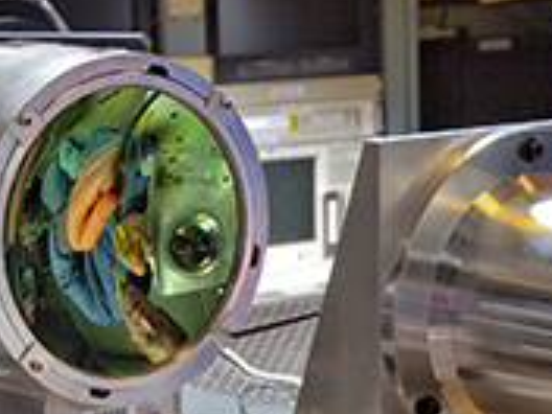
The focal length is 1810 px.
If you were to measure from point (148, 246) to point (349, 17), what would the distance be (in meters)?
3.08

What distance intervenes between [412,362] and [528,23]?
4061 mm

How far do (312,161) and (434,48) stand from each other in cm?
60

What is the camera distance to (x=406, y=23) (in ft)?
15.4

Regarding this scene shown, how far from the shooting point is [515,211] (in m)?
1.15

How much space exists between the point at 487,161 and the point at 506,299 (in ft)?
0.32

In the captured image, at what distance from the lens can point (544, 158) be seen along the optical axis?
1.21 m

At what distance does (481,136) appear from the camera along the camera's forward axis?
1165 millimetres

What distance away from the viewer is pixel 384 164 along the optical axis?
1.12 m

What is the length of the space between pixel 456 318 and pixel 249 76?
133 inches

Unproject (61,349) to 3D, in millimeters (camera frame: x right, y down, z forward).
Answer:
(-185, 124, 1589)

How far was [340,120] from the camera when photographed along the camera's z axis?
183 inches

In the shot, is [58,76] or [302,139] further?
[302,139]

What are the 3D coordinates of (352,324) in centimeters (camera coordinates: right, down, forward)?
(5, 8, 116)

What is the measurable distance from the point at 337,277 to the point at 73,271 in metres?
0.49

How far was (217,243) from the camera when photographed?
1.61 metres

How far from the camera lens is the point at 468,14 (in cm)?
502

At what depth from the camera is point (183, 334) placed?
5.40ft

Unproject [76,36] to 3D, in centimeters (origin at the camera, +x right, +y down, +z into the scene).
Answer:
(-20, -17, 187)
